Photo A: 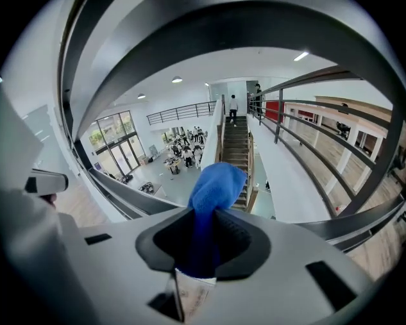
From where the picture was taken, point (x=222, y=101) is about 491 centimeters away.
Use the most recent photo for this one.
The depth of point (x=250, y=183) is 326 centimeters.
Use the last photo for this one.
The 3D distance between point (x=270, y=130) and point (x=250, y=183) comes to 207 centimeters.
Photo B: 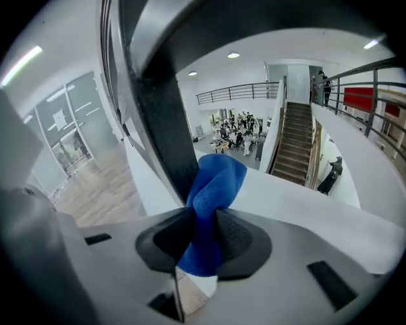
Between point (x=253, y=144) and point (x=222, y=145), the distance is 207 centimeters.
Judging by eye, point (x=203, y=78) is 579 centimeters from the camera.
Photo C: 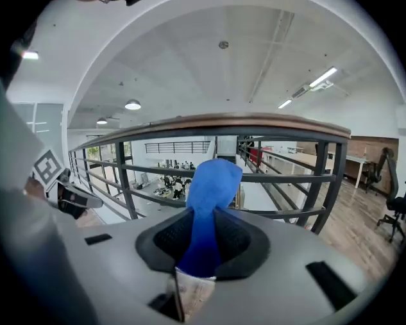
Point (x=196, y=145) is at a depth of 694 centimeters.
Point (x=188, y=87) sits 404 centimeters from the camera.
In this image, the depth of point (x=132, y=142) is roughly 681 centimeters.
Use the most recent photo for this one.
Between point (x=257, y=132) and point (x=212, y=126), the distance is 17 centimeters.
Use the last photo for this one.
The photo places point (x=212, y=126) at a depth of 35 centimeters.
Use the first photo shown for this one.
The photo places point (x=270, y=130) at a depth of 178 centimeters.
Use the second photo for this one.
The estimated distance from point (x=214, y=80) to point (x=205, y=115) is 338 centimeters.
